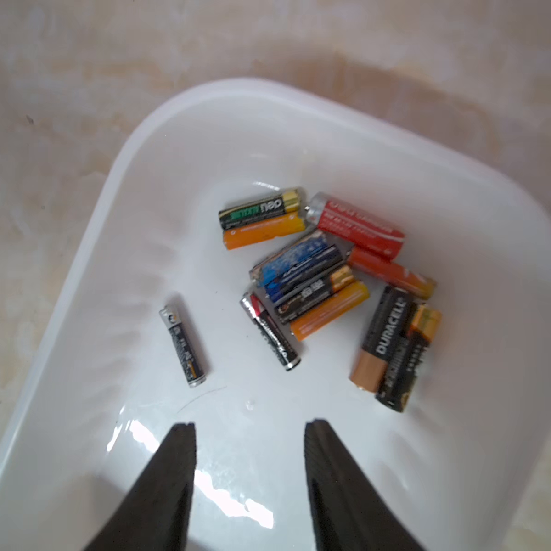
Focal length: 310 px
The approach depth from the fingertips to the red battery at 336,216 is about 0.090 m.
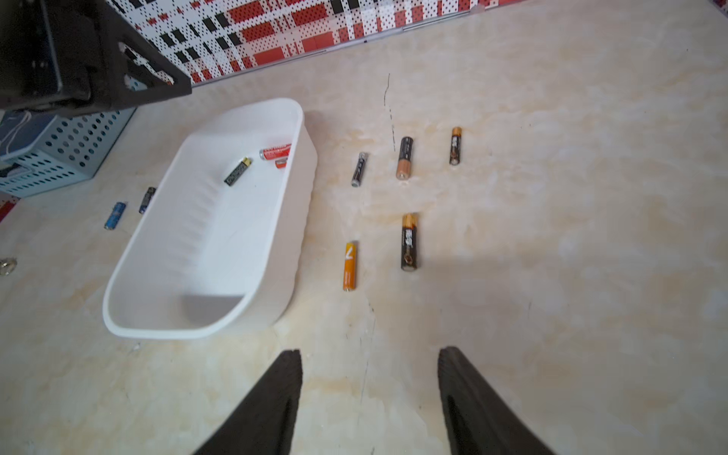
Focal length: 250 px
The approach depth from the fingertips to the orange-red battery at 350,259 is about 0.143 m.
